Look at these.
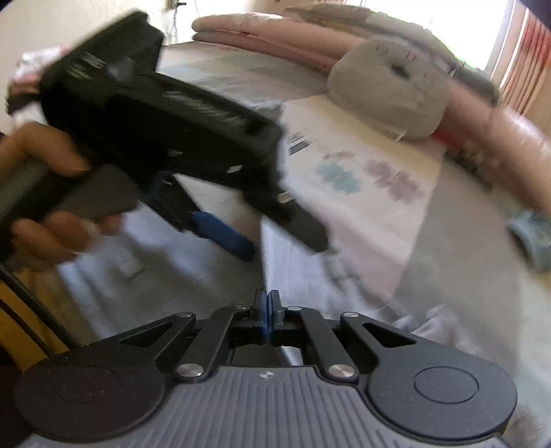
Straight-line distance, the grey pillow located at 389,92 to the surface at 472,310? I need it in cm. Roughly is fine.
50
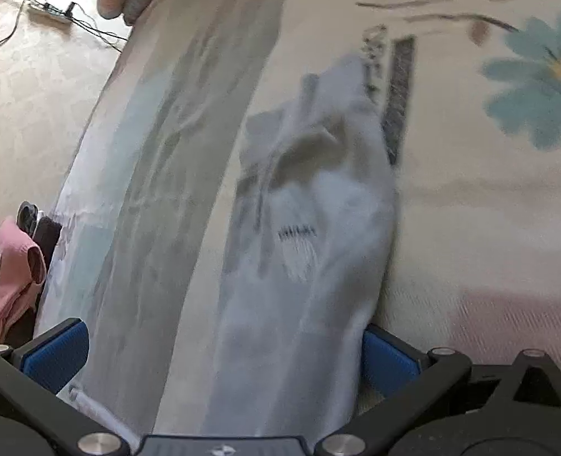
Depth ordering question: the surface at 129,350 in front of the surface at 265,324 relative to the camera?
No.
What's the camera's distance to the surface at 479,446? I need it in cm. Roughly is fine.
5
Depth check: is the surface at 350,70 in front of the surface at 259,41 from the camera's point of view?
Yes.
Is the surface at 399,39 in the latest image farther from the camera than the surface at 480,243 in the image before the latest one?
No.
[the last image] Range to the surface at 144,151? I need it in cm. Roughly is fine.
45
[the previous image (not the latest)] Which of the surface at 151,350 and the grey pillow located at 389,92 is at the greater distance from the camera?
grey pillow located at 389,92
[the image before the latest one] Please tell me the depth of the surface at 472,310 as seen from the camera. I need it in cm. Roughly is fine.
23
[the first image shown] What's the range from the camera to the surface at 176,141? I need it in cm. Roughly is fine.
9
